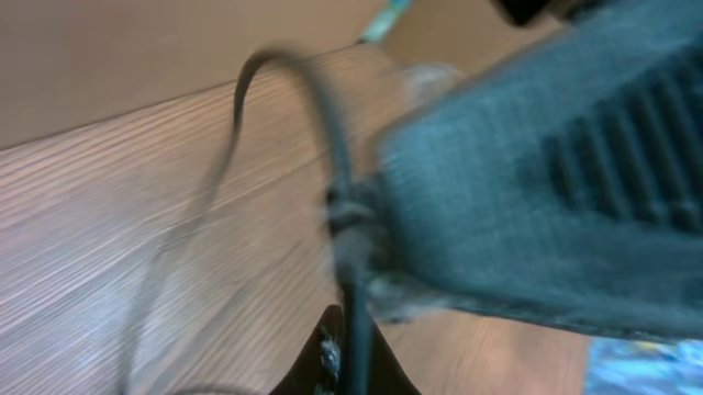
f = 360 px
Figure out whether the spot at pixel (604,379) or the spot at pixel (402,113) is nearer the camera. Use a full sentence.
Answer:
Looking at the spot at pixel (402,113) and the spot at pixel (604,379), what sits nearer the lens is the spot at pixel (402,113).
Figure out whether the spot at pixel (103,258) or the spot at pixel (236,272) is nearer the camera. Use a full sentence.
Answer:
Looking at the spot at pixel (236,272) and the spot at pixel (103,258), what sits nearer the lens is the spot at pixel (103,258).
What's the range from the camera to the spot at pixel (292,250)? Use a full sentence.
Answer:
The depth of the spot at pixel (292,250) is 475 mm.
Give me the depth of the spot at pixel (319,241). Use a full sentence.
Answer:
Relative to the camera, the spot at pixel (319,241) sits at a depth of 504 mm.
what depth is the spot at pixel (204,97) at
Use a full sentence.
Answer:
The distance between the lens and the spot at pixel (204,97) is 515 mm.
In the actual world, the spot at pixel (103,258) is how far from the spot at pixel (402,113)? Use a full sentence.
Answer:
The distance from the spot at pixel (103,258) to the spot at pixel (402,113) is 593 mm.
